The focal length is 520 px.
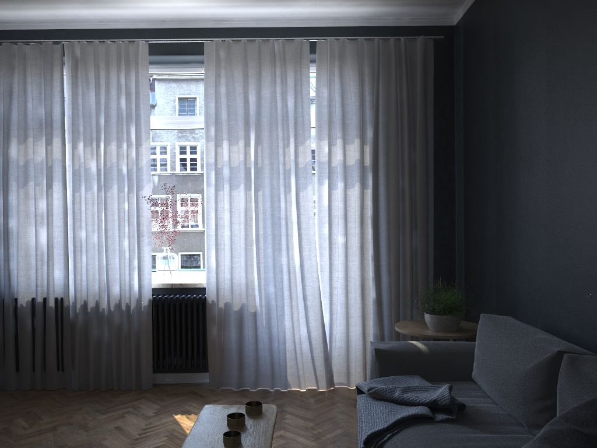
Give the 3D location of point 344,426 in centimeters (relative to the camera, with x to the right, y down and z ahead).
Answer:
(30, 125, 334)

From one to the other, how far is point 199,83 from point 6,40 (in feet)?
5.22

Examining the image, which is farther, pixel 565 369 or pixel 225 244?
pixel 225 244

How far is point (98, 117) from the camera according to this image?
4.08 m

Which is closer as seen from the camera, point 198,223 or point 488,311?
point 488,311

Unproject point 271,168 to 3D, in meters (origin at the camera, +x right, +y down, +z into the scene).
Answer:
(-0.22, -0.51, 4.10)

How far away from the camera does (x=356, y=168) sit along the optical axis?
163 inches

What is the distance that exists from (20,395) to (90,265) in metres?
1.14

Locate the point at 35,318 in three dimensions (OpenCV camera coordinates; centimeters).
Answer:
(-212, 70, 417)

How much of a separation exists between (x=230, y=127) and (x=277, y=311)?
1.50 meters

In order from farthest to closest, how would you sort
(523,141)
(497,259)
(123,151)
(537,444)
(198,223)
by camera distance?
(198,223) > (123,151) > (497,259) > (523,141) > (537,444)

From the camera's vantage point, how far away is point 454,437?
2134mm

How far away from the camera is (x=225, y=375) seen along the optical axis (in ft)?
13.6

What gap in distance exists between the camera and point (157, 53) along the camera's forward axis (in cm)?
428

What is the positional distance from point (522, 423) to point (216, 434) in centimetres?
132

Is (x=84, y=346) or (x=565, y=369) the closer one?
(x=565, y=369)

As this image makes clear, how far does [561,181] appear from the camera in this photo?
2606 mm

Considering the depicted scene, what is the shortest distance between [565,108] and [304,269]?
2.17m

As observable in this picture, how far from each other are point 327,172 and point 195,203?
1216 mm

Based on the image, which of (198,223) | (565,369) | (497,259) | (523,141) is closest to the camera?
(565,369)

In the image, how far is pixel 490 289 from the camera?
11.7 ft

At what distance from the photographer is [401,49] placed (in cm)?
410

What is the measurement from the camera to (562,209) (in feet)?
8.52
